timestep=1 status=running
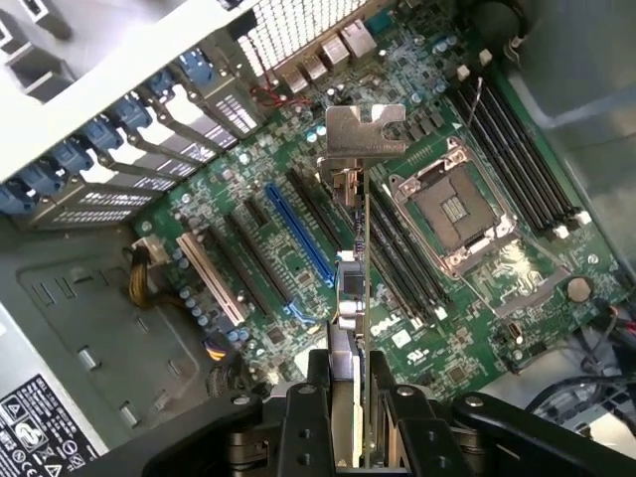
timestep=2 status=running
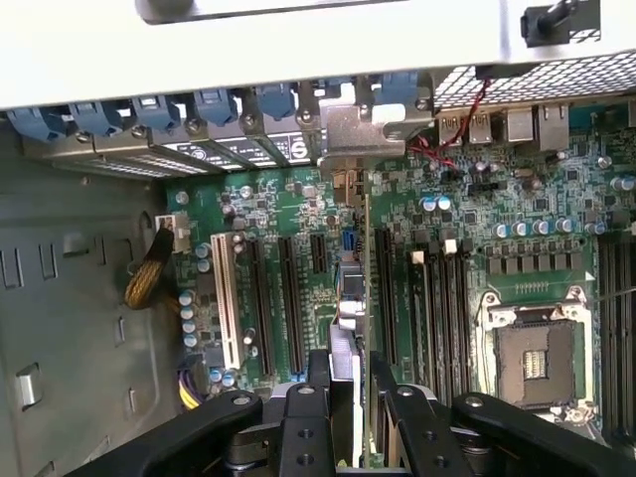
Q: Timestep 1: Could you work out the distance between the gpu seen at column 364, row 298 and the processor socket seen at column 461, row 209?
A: Approximately 8 inches.
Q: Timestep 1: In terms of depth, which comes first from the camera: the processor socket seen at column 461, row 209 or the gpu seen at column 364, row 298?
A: It looks like the gpu is nearer.
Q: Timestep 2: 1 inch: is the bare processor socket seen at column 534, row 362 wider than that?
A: yes
